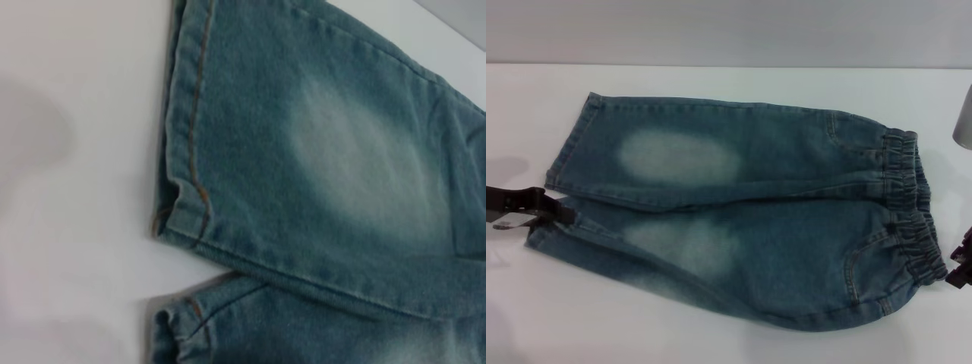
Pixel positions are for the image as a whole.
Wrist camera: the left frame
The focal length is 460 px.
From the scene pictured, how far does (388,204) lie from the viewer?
30.7 cm

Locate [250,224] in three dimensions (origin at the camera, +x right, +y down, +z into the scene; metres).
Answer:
(0.006, 0.019, 0.217)

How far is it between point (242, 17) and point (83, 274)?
168 mm

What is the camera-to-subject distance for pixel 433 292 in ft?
0.88

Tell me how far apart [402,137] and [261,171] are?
0.16 meters

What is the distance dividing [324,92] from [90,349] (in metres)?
0.20

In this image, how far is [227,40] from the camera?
24.9cm

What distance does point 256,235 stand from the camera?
21.7 centimetres

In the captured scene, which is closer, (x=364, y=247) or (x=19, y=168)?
(x=19, y=168)

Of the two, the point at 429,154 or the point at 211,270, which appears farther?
the point at 429,154

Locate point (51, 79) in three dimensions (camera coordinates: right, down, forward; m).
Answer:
(-0.073, -0.041, 0.184)

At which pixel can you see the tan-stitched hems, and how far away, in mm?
(190, 137), 211 mm

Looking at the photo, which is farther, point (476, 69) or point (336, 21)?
point (476, 69)

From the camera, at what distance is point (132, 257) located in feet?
0.61

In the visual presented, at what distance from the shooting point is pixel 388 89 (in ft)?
1.15

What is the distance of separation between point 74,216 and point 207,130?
7.5 cm

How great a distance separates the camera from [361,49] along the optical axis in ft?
1.11

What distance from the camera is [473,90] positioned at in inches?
19.07
